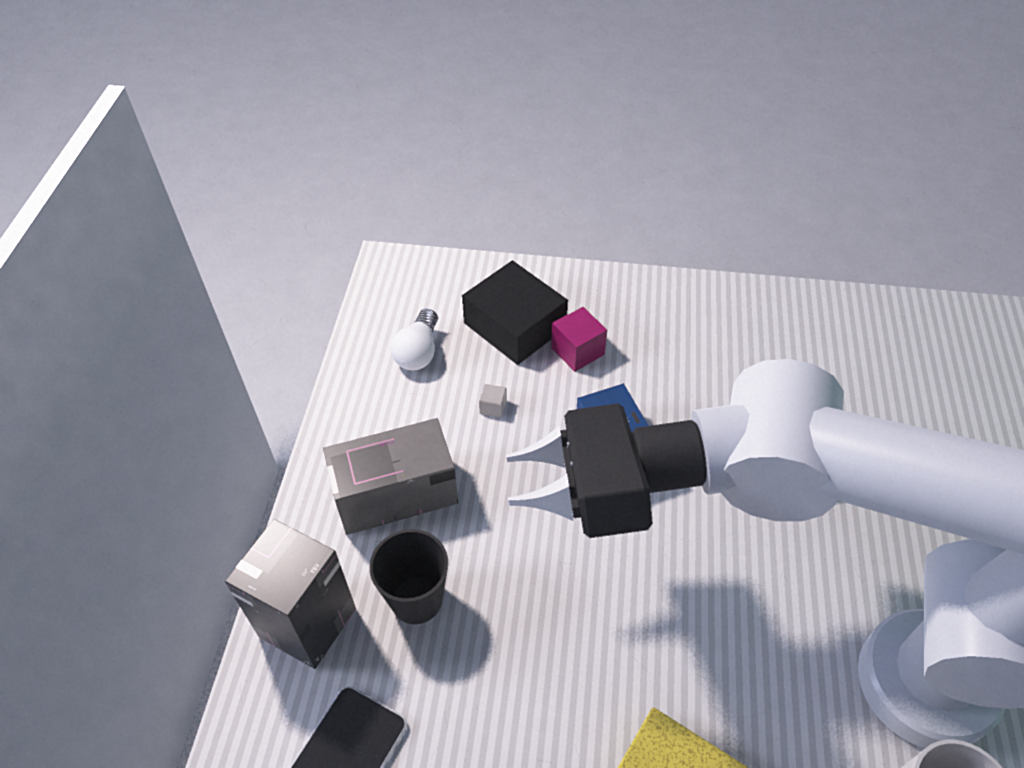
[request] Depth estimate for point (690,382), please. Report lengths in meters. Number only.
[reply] 1.061
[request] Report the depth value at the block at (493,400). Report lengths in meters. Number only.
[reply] 1.013
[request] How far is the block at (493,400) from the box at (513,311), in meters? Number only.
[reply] 0.119
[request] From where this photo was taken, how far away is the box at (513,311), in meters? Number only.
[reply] 1.062
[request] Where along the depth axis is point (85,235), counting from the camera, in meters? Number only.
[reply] 1.029
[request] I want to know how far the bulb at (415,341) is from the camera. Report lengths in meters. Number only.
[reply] 1.038
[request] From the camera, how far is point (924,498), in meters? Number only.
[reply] 0.639
